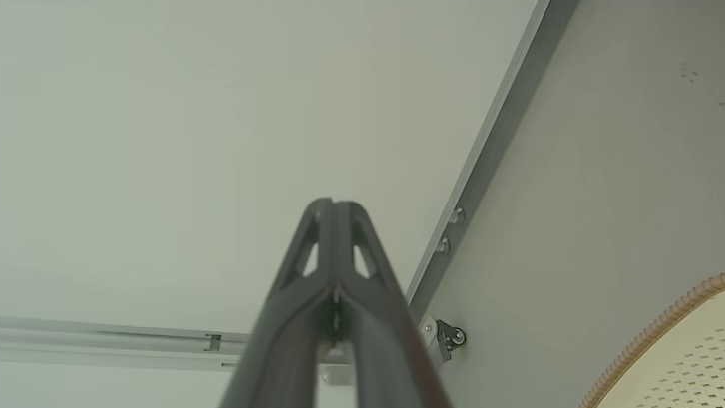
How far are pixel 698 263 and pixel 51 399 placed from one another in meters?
1.052

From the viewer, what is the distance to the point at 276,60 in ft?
2.442

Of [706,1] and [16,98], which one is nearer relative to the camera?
[706,1]

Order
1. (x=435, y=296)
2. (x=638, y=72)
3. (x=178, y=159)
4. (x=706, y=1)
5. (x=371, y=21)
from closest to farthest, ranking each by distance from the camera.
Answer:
1. (x=706, y=1)
2. (x=638, y=72)
3. (x=371, y=21)
4. (x=178, y=159)
5. (x=435, y=296)

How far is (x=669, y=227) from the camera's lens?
0.601 metres

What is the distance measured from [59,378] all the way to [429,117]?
0.863 meters

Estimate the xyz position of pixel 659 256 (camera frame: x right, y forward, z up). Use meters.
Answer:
(0.351, 0.612, -0.062)

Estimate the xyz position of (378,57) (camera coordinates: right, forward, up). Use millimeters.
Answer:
(25, 767, 233)

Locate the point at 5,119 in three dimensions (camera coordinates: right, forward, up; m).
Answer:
(-0.572, 0.725, 0.135)

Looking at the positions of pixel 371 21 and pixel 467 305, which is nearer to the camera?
pixel 371 21

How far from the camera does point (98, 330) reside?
1036mm

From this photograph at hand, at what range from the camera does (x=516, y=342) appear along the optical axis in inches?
33.80

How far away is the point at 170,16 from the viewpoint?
0.677m

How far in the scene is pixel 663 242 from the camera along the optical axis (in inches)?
23.92

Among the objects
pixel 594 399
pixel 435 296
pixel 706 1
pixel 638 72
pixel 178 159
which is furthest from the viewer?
pixel 435 296

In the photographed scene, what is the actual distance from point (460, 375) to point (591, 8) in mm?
708

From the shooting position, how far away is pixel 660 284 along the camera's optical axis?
0.607 meters

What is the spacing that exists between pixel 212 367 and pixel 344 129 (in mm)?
566

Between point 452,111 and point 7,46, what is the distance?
2.317 feet

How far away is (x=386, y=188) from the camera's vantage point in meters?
0.930

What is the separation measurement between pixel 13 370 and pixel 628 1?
123.5 centimetres

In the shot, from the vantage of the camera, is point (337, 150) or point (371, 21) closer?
point (371, 21)

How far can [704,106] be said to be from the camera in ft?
1.861
